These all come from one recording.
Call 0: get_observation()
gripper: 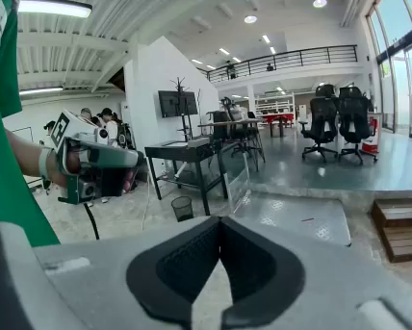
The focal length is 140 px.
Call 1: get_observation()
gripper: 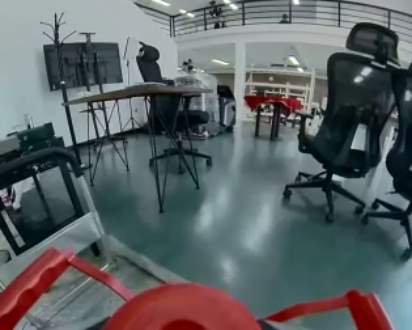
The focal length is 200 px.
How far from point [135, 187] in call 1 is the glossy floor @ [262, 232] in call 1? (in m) 1.08 m
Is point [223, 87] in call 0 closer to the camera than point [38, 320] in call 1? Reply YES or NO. NO
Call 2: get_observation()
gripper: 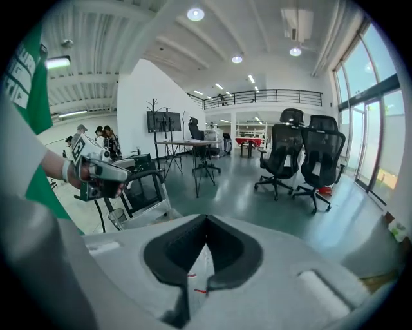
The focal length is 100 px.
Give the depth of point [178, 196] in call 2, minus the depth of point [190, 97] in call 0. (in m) -2.63 m
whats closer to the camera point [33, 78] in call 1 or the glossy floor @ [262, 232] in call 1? the glossy floor @ [262, 232] in call 1
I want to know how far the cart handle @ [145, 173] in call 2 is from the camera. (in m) 0.74 m
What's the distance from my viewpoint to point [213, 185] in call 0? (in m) 1.75 m
